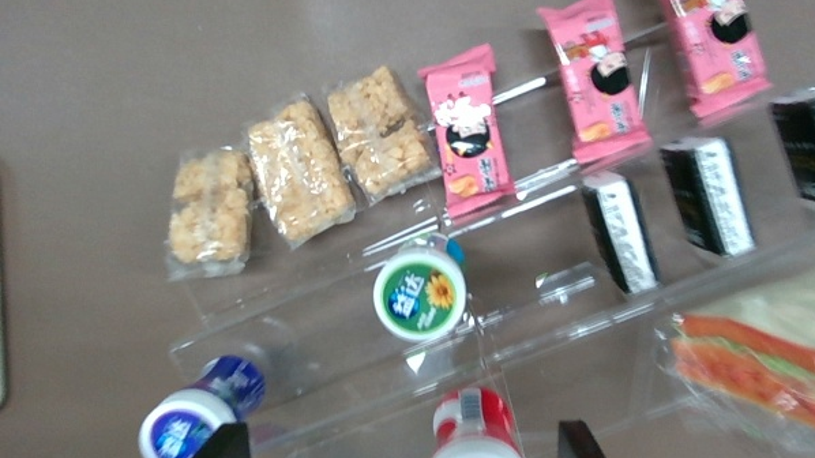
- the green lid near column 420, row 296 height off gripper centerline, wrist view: Up 3 millimetres
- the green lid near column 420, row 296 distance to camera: 313 millimetres
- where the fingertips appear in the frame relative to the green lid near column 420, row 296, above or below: Below
